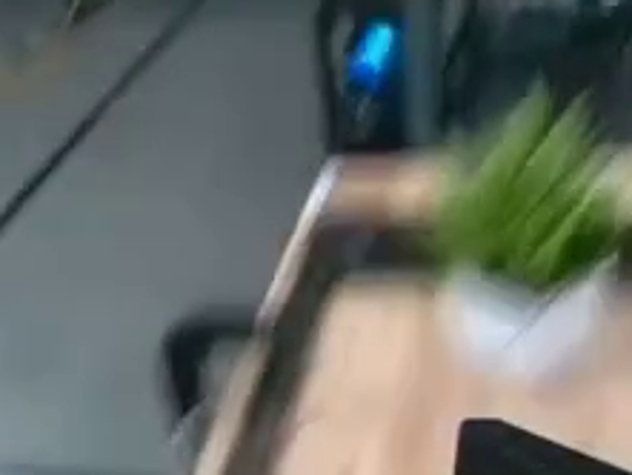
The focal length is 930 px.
Between the spot at pixel (204, 70) and the spot at pixel (130, 4), the one more in the foreground is the spot at pixel (204, 70).
Out of the spot at pixel (273, 233) and the spot at pixel (35, 367), the one further from the camera is the spot at pixel (273, 233).
The estimated distance from the spot at pixel (130, 4) to the spot at pixel (193, 21) is 61 cm.
